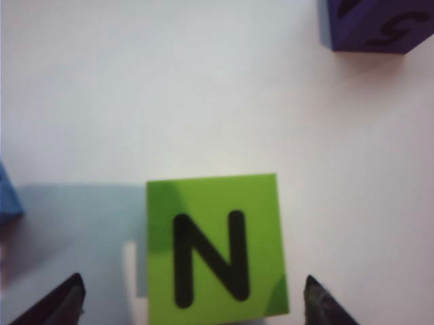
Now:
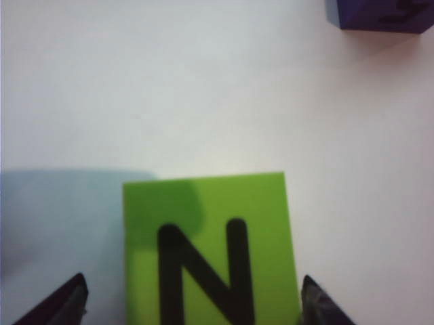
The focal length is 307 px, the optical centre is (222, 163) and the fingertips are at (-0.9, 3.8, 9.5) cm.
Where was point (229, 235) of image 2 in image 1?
[230, 224]
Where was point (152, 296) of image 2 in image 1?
[168, 272]
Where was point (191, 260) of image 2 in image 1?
[199, 243]
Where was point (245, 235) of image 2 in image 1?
[243, 225]
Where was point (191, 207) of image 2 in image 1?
[200, 201]
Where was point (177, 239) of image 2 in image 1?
[188, 227]
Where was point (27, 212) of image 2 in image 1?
[57, 214]
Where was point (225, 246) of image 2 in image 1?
[227, 233]
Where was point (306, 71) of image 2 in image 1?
[302, 87]
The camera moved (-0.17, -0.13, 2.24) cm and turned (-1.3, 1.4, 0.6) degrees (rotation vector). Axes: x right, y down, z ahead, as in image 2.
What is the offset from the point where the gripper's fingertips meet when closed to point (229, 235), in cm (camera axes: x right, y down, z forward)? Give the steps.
In image 1: (230, 224)
Lens distortion: small
With the camera's turn undone = (230, 224) rotated by (1.3, -1.4, -0.6) degrees = (223, 217)
Shift in y = 217 - 235 = -18 px
Pixels from centre = 217 - 163 = 54 px
Depth = (focal length · move down - pixels from centre · move ahead) / shift = (307 · (-0.13) - 54 · 2.24) / (-18) = (-39.91 - 120.96) / (-18) = -160.87 / (-18) = 8.9 cm
Right of the camera = (x - centre x) · depth / focal length = (229 - 222) · 8.9 / 307 = 0.2 cm
Down from the camera = (y - centre y) · depth / focal length = (235 - 163) · 8.9 / 307 = 2.1 cm
Offset = (right, down, depth) - fingertips = (0.2, 2.1, 8.9) - (-0.9, 3.8, 9.5) = (1.1, -1.7, -0.6) cm
Would closing now pinch that exact spot? maybe
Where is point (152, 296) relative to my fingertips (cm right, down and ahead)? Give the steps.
In image 1: (168, 272)
Lens distortion: small
With the camera's turn undone = (168, 272) rotated by (1.3, -1.4, -0.6) degrees = (162, 265)
Shift in y = 265 - 296 = -31 px
Pixels from centre = 265 - 163 = 102 px
Depth = (focal length · move down - pixels from centre · move ahead) / shift = (307 · (-0.13) - 102 · 2.24) / (-31) = (-39.91 - 228.48) / (-31) = -268.39 / (-31) = 8.7 cm
Right of the camera = (x - centre x) · depth / focal length = (152 - 222) · 8.7 / 307 = -2.0 cm
Down from the camera = (y - centre y) · depth / focal length = (296 - 163) · 8.7 / 307 = 3.8 cm
Offset = (right, down, depth) - fingertips = (-2.0, 3.8, 8.7) - (-0.9, 3.8, 9.5) = (-1.1, 0.0, -0.8) cm
Would closing now pinch that exact spot? yes
